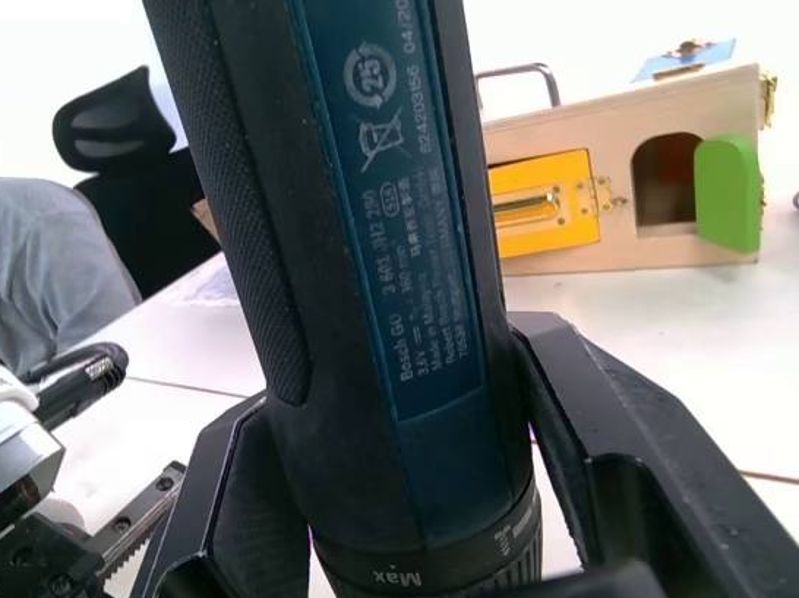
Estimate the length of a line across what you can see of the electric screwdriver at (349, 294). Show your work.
Real span ≈ 3.1 cm
Endpoints: (245, 311), (498, 271)
Span in pixels = √((498 - 245)² + (311 - 271)²) = 256 px
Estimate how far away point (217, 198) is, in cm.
6.4
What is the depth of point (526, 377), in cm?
7.3
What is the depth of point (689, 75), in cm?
32.9
